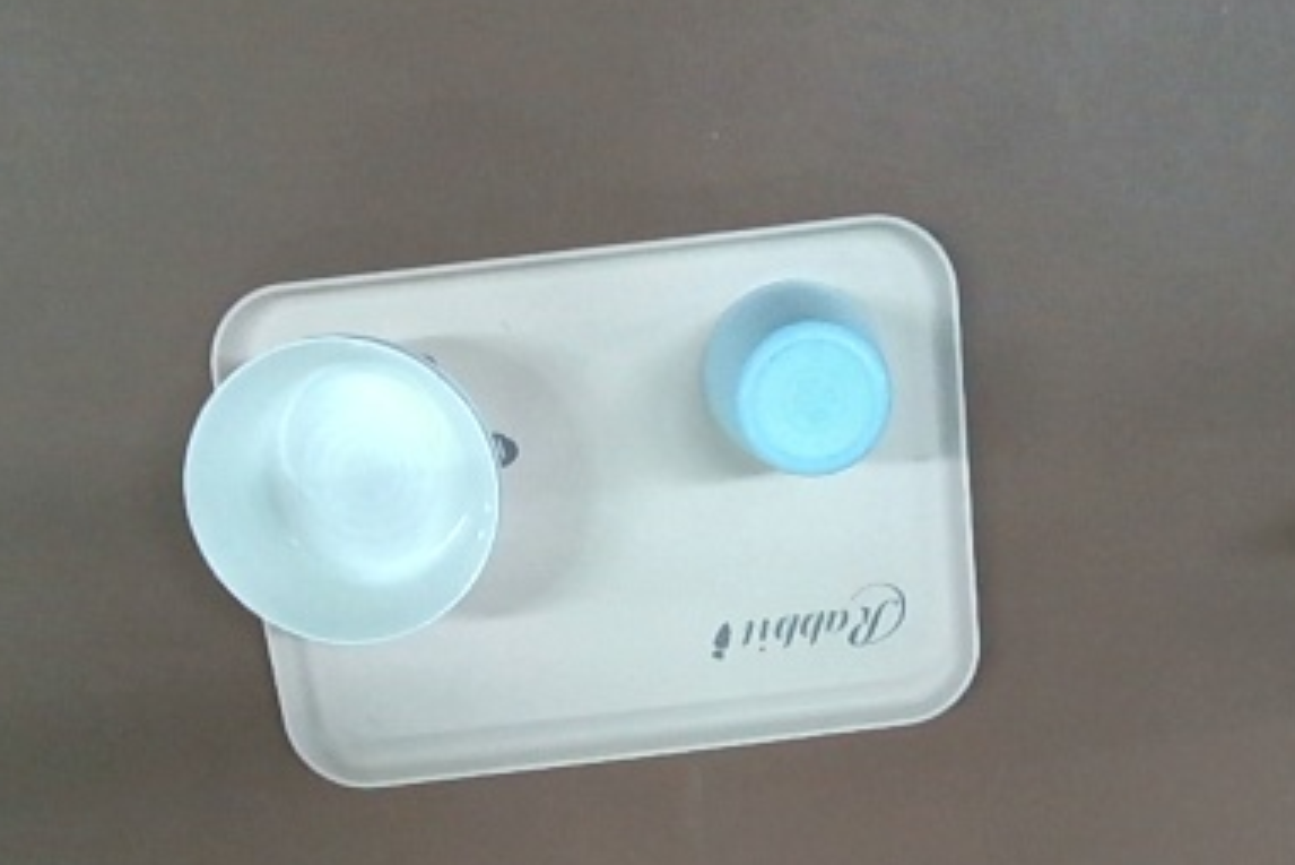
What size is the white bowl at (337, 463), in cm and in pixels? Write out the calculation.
Real size: about 11.6 cm
Edges: (184, 490), (496, 490)
Apparent size = 496 - 184 = 312 px
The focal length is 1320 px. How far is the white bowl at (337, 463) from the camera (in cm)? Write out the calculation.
Depth = focal length * real size / apparent size = 1320 * 11.6 / 312 = 49.1 cm
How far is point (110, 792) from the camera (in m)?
0.590
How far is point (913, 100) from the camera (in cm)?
52.7
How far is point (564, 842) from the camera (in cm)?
60.4
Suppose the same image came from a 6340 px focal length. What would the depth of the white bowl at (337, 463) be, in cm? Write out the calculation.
Depth = focal length * real size / apparent size = 6340 * 11.6 / 312 = 235.7 cm
